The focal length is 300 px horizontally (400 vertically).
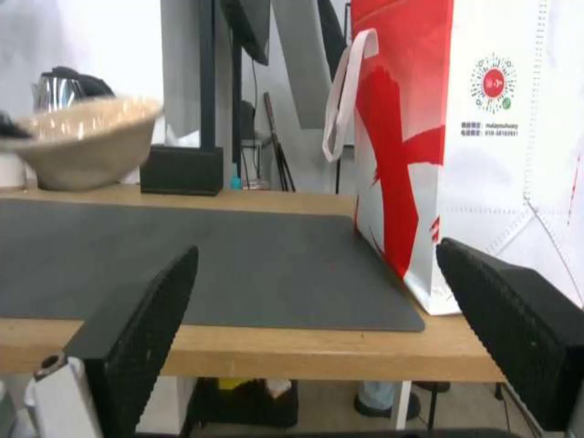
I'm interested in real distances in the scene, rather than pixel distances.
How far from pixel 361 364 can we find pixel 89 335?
0.240 meters

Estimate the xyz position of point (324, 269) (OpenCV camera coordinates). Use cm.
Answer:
(4.6, 5.2, 42.6)

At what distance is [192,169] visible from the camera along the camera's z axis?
0.794 m

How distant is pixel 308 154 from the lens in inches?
132.52

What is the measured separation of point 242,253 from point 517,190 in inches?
14.04

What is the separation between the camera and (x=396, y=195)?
13.98 inches

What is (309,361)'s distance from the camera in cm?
26.8

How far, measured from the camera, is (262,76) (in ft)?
10.267

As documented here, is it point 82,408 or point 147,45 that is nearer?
point 82,408

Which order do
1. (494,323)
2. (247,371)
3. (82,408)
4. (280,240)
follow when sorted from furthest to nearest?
(280,240) > (247,371) > (494,323) > (82,408)

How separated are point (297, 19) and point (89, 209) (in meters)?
1.462

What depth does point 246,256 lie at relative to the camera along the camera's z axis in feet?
1.495

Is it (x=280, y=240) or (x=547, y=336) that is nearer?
(x=547, y=336)

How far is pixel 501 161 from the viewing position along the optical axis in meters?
0.302

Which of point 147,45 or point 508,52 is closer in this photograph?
point 508,52

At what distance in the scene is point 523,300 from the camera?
0.079 meters

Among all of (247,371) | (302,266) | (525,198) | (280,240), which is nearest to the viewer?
(247,371)

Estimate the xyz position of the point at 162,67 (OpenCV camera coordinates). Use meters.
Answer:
(-0.376, -0.331, 0.853)

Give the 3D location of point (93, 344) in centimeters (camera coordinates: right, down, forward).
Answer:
(-4.8, 2.2, 7.1)

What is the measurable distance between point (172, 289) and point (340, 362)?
0.672 ft

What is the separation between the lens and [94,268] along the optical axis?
39.4cm

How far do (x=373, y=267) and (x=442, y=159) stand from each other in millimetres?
169

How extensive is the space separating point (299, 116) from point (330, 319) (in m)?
1.986
